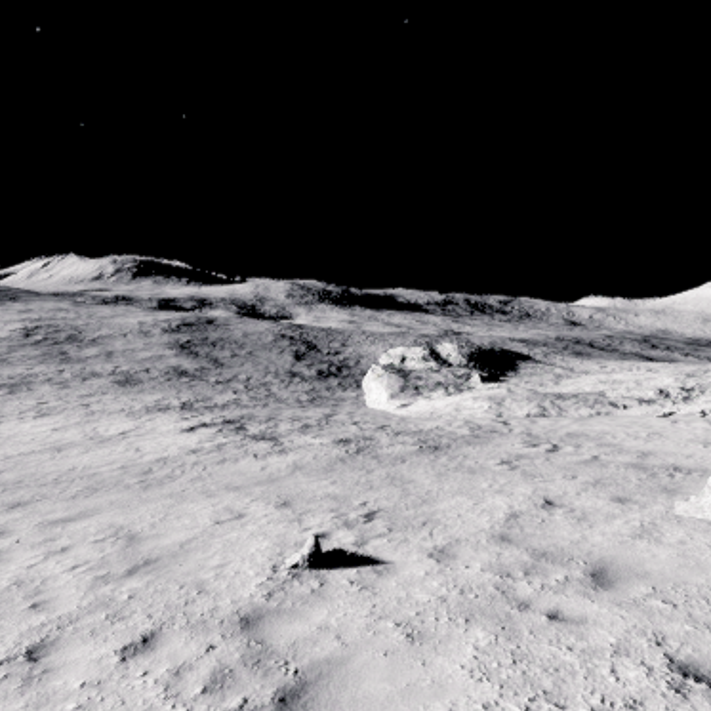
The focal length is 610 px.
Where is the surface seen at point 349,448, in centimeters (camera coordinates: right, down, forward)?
(-30, 295, 1991)

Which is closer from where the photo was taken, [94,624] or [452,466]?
[94,624]

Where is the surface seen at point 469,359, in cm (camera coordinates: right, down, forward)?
(933, 21, 5342)

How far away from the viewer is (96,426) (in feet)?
94.5

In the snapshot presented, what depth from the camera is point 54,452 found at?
812 inches

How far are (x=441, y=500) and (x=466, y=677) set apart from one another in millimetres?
6542

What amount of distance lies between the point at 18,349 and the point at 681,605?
6928 cm

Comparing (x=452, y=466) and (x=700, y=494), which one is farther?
(x=452, y=466)

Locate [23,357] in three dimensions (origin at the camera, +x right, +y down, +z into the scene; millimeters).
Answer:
(-34167, 304, 59117)

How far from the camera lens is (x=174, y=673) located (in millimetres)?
5615

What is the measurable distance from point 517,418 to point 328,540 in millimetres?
25455

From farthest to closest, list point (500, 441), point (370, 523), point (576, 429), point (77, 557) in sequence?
point (576, 429)
point (500, 441)
point (370, 523)
point (77, 557)

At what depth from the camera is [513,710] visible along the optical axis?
16.1ft

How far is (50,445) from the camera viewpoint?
2263 centimetres

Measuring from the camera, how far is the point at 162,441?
75.8 ft

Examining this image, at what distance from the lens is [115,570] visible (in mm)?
8487

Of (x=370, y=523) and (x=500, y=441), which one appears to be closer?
(x=370, y=523)

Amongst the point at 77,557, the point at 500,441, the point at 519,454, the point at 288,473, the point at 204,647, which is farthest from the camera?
the point at 500,441

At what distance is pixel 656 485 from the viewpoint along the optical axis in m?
12.2

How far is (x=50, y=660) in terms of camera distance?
233 inches

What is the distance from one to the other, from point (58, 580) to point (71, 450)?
1418 cm

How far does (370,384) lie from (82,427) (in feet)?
78.0

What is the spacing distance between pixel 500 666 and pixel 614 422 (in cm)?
2238
